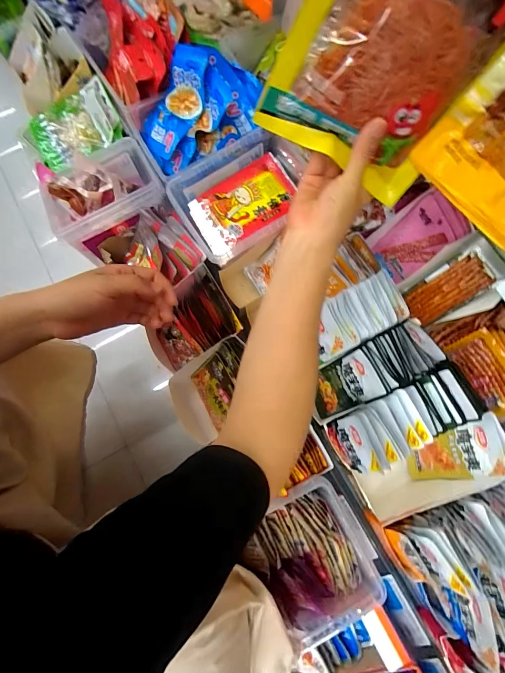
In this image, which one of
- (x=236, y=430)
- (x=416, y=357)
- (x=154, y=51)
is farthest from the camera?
(x=154, y=51)

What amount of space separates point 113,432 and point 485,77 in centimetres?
76.4

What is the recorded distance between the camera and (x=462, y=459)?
0.42m

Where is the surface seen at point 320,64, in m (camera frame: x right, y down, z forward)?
(0.059, -0.235, 0.285)

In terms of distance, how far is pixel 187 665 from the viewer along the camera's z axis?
262 mm

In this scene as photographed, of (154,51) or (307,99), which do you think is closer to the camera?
(307,99)

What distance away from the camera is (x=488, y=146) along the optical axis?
0.30 meters

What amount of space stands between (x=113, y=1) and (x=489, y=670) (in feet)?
3.32

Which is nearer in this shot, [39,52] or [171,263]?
[171,263]

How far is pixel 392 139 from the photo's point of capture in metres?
0.32

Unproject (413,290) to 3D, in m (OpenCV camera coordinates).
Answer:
(0.242, -0.069, 0.497)

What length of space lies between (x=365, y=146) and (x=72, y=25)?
579 millimetres

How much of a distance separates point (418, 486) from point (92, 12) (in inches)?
36.04

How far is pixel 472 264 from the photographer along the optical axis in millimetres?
446

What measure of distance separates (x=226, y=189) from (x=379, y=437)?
0.43 metres

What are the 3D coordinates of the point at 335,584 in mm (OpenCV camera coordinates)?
(114, 341, 454)

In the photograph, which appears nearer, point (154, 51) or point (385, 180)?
point (385, 180)

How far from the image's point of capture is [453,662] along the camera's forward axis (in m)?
0.38

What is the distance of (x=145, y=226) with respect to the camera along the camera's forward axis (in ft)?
1.81

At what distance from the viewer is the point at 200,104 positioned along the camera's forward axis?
1.656 ft

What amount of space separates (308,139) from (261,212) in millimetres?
191

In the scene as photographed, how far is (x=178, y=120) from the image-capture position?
51.2 cm

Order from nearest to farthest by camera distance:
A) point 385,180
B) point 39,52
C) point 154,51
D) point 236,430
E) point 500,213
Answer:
point 236,430 → point 500,213 → point 385,180 → point 154,51 → point 39,52
